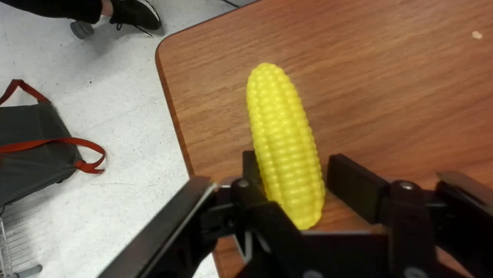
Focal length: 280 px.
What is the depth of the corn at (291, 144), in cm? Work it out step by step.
Actual size ≈ 3.4 cm
Edge pixels: (255, 153), (313, 139)
Size in pixels = √((313 - 255)² + (153 - 139)²) = 60 px
Distance from the camera = focal length × actual size / size in pixels = 280 × 3.4 / 60 = 15.9 cm
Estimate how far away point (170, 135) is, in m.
0.91
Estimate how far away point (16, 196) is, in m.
0.80
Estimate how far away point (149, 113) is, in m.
0.92
